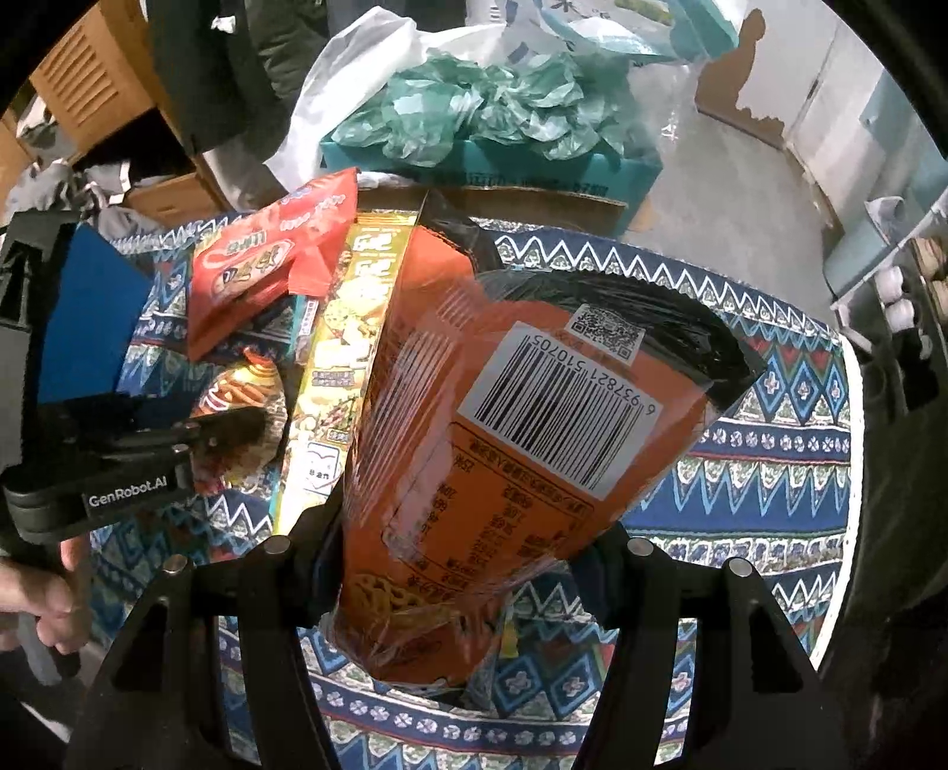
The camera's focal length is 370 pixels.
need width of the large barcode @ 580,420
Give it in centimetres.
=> Probably around 2.2 centimetres.
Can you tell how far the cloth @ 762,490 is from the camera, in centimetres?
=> Around 17.3 centimetres.
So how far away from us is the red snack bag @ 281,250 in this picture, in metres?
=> Its depth is about 0.196 metres.
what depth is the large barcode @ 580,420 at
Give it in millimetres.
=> 64 millimetres.
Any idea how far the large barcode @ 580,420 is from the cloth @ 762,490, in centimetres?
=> Close to 22.0 centimetres.
